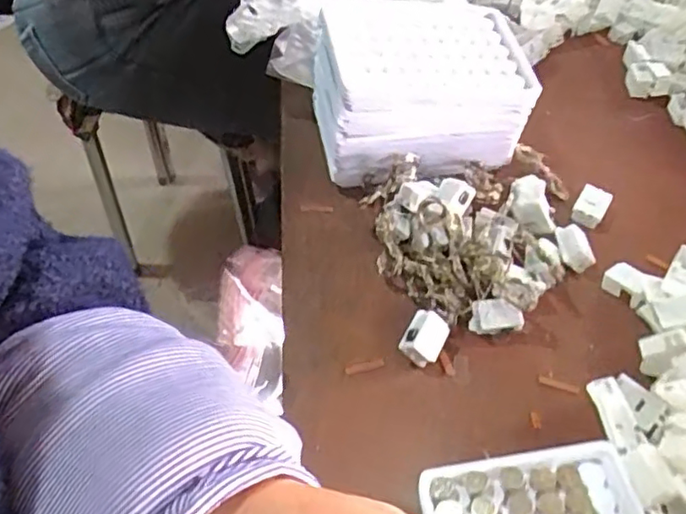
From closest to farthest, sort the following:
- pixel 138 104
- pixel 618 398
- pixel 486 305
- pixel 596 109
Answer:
pixel 618 398 < pixel 486 305 < pixel 596 109 < pixel 138 104

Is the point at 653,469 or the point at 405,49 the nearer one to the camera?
the point at 653,469

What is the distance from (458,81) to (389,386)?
200 mm

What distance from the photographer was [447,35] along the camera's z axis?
1.433 ft

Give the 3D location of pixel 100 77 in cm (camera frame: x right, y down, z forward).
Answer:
(-32.6, -24.2, 85.6)

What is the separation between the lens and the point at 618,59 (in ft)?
1.86

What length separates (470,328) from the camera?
1.224ft

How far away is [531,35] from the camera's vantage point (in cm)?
56.1

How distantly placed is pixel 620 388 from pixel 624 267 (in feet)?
0.30

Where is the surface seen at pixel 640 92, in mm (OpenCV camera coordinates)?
(250, -138, 528)

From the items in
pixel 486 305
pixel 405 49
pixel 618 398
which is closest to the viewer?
pixel 618 398

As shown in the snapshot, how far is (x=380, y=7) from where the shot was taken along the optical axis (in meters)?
0.44

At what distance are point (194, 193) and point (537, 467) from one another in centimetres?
137.5

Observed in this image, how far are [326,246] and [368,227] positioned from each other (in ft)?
0.11

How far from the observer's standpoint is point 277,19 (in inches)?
17.95

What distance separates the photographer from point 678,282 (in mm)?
377

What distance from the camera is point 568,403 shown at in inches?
13.38

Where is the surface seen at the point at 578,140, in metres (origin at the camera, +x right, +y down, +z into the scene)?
(0.189, -0.093, 0.504)

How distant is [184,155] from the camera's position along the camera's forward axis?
1598 millimetres

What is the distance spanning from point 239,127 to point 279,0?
464 mm

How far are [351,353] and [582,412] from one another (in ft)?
0.42

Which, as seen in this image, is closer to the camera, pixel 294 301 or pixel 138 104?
pixel 294 301

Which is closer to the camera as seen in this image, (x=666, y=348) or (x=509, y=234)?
(x=666, y=348)
